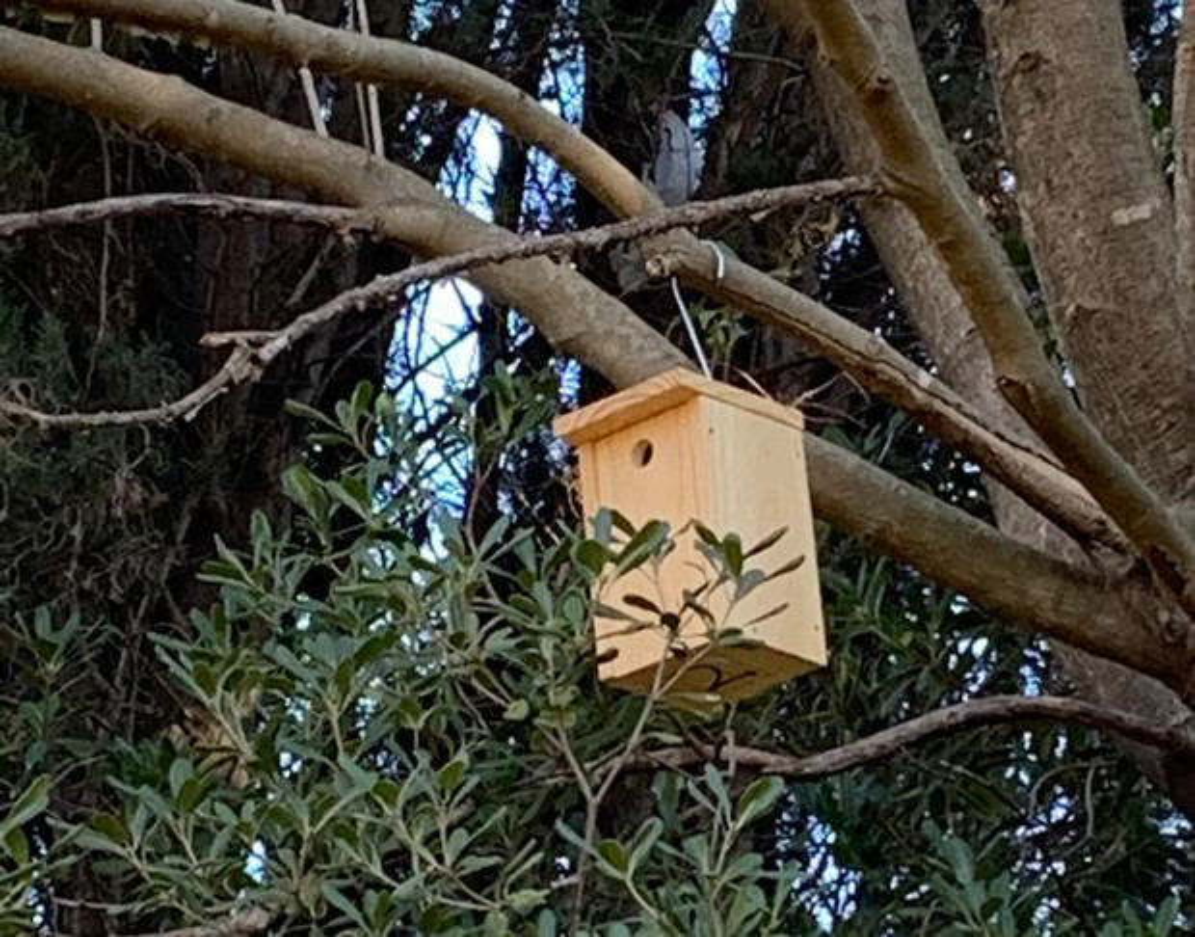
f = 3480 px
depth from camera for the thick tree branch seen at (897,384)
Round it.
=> 94 in
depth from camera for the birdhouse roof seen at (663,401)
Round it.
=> 98 in
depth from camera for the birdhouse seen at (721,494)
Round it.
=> 97 in
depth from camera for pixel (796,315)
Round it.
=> 94 in
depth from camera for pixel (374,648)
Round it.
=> 105 in
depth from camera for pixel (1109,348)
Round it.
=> 104 in
